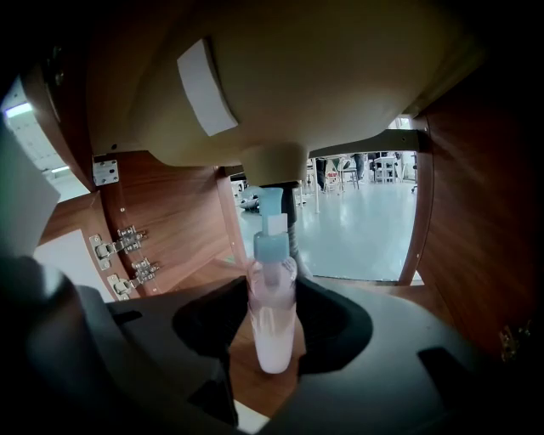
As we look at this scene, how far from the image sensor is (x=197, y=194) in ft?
1.156

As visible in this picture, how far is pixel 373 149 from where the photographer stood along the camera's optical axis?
0.740 ft

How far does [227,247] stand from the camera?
1.556ft

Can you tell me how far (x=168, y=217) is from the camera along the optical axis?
0.274 m

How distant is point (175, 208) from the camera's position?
29.0 cm

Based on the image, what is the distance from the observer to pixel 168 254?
26.9 centimetres

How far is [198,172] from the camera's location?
0.348m

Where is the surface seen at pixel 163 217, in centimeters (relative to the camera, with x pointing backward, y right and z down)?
(-26.1, -26.7, 0.3)

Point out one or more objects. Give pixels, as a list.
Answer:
- pink pump bottle (274, 327)
- cabinet floor (250, 384)

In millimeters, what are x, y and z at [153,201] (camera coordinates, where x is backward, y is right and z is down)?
(-236, -277, -33)

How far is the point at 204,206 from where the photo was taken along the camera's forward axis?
0.377 meters
